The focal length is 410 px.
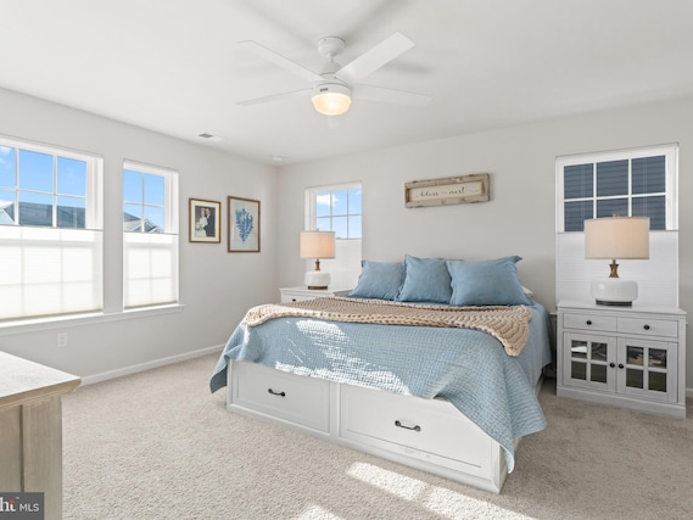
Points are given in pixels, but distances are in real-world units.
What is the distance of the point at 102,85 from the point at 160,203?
56.7 inches

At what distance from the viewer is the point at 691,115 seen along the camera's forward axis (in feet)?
10.3

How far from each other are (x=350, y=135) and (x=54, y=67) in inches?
96.5

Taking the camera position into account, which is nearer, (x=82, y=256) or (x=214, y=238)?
(x=82, y=256)

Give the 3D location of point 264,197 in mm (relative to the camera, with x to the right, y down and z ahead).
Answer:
(-1065, -811, 5305)

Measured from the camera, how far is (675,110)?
10.4 ft

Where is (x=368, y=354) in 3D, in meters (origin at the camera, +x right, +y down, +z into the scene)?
(0.12, 0.53, 2.27)

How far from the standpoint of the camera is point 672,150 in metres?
3.25

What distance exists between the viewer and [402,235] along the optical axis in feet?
14.7

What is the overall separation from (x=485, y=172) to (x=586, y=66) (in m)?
1.43

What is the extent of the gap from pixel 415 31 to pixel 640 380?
2828 mm

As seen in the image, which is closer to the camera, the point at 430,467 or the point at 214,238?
the point at 430,467

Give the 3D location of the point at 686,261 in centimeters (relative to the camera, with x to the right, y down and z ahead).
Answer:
(265, 1, 314)

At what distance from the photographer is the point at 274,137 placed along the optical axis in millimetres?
4174

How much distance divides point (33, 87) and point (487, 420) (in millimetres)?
3736

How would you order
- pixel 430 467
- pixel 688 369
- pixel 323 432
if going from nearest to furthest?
pixel 430 467
pixel 323 432
pixel 688 369

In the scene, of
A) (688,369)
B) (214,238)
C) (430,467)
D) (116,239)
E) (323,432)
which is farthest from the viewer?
(214,238)

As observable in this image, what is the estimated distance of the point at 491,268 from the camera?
3424 mm

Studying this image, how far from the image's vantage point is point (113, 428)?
8.61 ft

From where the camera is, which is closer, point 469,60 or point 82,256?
point 469,60

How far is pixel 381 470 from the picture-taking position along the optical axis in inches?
83.0

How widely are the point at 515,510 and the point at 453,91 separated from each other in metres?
2.70

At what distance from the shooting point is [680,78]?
111 inches
